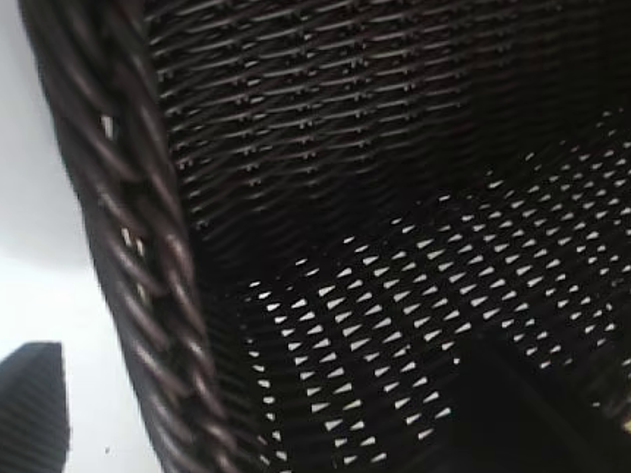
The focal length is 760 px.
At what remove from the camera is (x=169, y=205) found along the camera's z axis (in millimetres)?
129

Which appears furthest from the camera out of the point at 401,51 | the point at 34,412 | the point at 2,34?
the point at 401,51

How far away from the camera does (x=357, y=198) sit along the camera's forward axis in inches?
10.23

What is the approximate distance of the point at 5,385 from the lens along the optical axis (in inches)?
3.62

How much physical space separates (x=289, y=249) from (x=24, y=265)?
0.085m

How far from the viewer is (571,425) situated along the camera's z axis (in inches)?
3.88

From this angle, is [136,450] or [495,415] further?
[136,450]

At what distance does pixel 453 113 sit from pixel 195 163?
0.094 metres

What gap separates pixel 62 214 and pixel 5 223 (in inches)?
0.62

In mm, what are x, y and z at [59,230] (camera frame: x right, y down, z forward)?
(-75, -2, 217)

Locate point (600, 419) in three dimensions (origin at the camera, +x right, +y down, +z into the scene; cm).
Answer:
(3.7, 2.4, 10.2)

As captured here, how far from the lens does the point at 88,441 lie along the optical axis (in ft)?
0.832

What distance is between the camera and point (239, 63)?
21.9cm

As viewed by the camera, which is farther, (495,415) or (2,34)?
(2,34)

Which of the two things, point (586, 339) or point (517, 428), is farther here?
point (586, 339)

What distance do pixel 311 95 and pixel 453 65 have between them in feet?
0.175

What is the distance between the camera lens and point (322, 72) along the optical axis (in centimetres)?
23.3

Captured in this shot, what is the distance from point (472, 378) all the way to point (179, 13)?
0.435ft

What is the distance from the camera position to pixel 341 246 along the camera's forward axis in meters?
0.267

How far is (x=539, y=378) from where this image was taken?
0.366ft

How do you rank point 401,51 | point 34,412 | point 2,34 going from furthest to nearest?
point 401,51, point 2,34, point 34,412

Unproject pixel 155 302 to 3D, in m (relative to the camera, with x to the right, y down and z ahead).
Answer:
(-0.028, 0.012, 0.133)

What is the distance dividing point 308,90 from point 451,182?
2.86 inches
